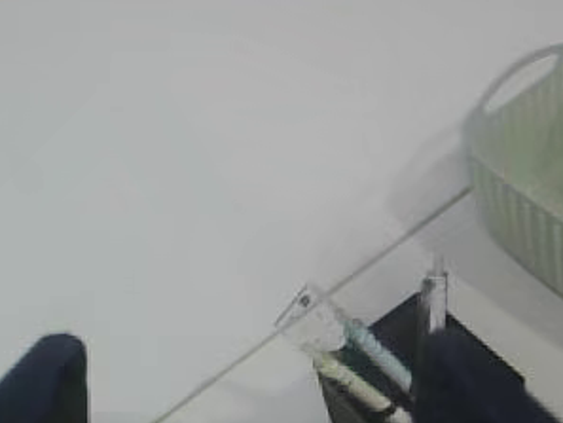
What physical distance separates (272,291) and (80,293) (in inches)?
5.54

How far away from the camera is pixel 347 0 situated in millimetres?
845

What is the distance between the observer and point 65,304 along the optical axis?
666mm

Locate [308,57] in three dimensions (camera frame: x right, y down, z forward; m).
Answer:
(0.023, -0.133, 0.800)

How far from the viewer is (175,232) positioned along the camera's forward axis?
69.4 cm

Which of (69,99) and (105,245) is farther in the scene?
(69,99)

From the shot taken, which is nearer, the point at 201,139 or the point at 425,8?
the point at 201,139

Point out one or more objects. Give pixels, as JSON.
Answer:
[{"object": "clear ruler", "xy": [306, 308]}]

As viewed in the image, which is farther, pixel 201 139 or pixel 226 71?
pixel 226 71

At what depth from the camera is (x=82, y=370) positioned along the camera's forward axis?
0.12m

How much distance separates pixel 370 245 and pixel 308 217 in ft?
0.18

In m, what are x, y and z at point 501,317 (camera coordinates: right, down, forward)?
(0.138, 0.066, 0.600)

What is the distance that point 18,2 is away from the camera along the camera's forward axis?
0.94 m

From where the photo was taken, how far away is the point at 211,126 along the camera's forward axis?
76.3cm

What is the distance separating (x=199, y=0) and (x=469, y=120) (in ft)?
1.25

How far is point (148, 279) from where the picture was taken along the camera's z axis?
66.7 cm

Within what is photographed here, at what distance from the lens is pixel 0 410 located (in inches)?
3.77

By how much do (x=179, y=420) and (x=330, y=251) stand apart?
15.8cm
